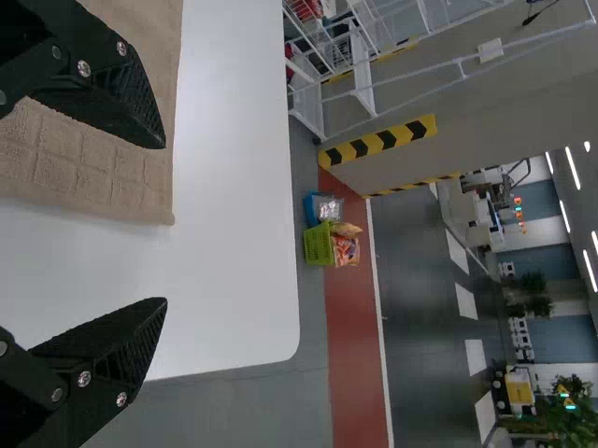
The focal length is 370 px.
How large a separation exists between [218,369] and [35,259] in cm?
19.7

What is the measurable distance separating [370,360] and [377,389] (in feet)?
0.700

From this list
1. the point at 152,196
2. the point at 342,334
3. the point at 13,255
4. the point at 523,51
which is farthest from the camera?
the point at 342,334

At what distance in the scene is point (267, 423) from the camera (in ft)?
5.239

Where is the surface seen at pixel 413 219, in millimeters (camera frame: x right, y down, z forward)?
(1372, -25, 4587)

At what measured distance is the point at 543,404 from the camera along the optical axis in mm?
7509

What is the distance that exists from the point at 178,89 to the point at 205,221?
0.149 meters

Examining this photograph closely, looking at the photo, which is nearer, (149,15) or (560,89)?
(149,15)

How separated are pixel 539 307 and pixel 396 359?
472.79 inches

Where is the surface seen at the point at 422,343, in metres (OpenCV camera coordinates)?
(1.266, 1.299, 3.884)

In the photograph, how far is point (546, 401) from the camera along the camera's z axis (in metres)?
7.636

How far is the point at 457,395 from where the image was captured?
4708 millimetres

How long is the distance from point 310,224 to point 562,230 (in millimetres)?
13142

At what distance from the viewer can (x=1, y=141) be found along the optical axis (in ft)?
0.809

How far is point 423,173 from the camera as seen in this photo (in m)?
2.744

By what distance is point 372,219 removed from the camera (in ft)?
10.859

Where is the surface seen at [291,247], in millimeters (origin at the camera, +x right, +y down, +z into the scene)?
(-17, 37, 525)

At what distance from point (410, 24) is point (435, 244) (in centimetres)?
372.6

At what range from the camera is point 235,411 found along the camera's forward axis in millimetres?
1454

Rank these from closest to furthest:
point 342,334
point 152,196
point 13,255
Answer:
point 13,255
point 152,196
point 342,334

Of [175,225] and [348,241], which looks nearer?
[175,225]

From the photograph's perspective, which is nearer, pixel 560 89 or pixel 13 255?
pixel 13 255

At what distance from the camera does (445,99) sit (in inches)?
84.99
